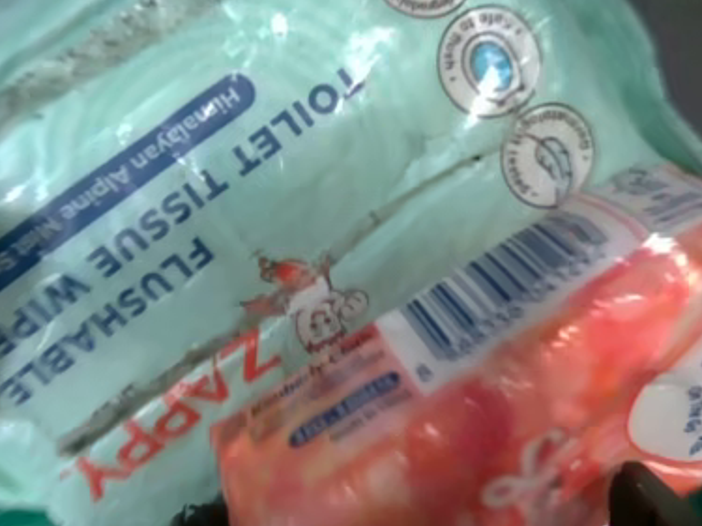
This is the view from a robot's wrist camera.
the spot at pixel (386, 304) distance from lens - 3.4 inches.
point-to-point distance the spot at pixel (70, 169)–the spot at pixel (674, 94) - 3.9 inches.
the spot at pixel (87, 231) to the spot at pixel (317, 0) dist - 1.7 inches.
camera depth of the spot at pixel (674, 94) - 4.2 inches.
camera-to-spot at pixel (317, 0) distance - 3.3 inches.
